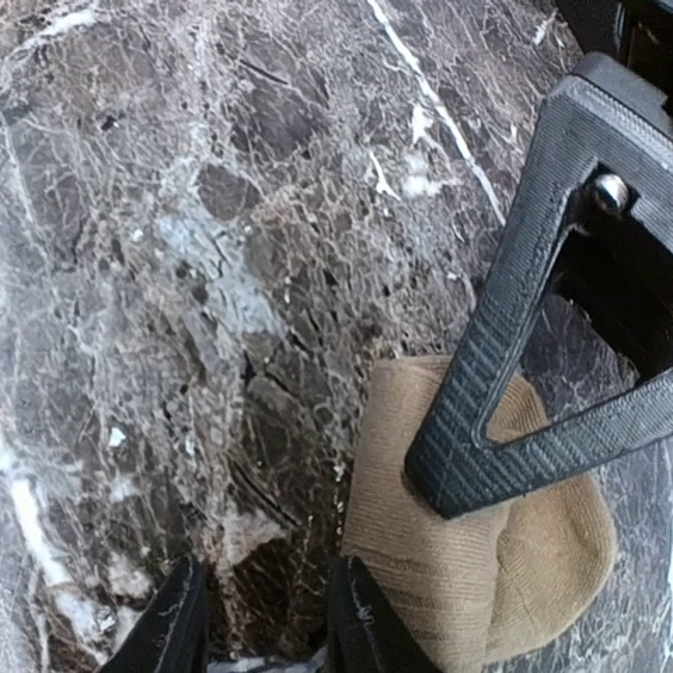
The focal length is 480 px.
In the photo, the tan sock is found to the right of the gripper.
